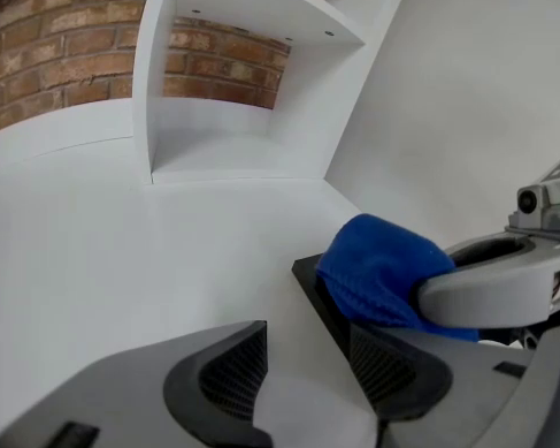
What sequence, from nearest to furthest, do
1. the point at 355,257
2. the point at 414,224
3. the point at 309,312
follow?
the point at 355,257 → the point at 309,312 → the point at 414,224

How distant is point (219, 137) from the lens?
13.25 inches

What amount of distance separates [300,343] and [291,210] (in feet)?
0.500

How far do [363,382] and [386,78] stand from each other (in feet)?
2.432

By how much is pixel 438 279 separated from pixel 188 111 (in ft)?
1.551

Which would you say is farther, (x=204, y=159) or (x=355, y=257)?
(x=204, y=159)

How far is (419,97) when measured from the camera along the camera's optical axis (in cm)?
35.2

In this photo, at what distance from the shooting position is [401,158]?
43.5cm

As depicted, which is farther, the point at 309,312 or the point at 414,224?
the point at 414,224

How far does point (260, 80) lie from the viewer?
415mm

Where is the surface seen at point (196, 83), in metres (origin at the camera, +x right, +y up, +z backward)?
(-0.220, 0.348, -0.357)

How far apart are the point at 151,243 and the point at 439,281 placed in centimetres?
19.7

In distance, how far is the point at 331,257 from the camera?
10.5 centimetres

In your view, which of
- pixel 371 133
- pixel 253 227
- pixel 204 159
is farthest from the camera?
pixel 371 133

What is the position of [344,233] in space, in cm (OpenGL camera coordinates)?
(4.3, -0.6, -11.0)

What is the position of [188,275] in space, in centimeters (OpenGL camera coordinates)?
(-6.9, -3.7, -12.1)

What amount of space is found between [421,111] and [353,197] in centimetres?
37.3

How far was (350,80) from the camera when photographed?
22.0cm

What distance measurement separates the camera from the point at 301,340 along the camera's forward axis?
10.2 centimetres

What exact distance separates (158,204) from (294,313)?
0.560 feet

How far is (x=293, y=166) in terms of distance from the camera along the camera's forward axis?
1.004ft

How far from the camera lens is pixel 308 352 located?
0.316ft

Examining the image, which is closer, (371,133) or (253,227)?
(253,227)
